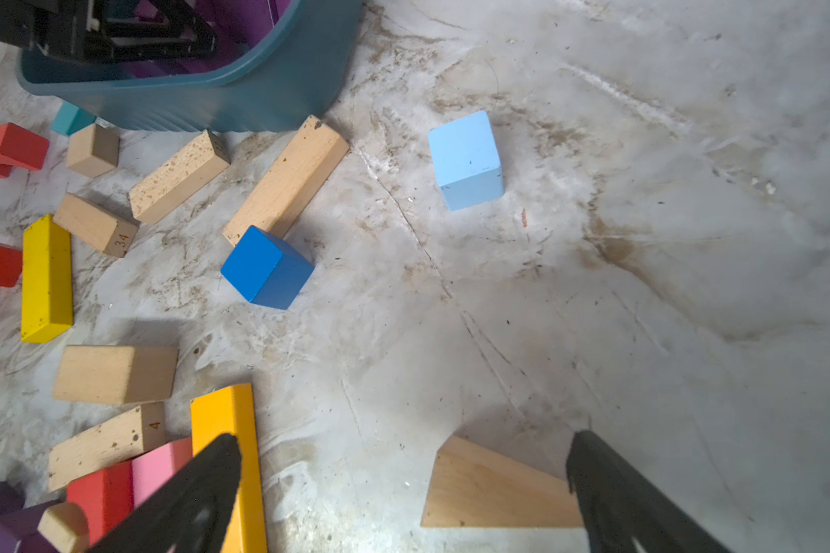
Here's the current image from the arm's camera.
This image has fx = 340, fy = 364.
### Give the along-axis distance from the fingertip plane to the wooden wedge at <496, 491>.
12 mm.

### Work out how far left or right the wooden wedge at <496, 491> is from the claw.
Right: 31 mm.

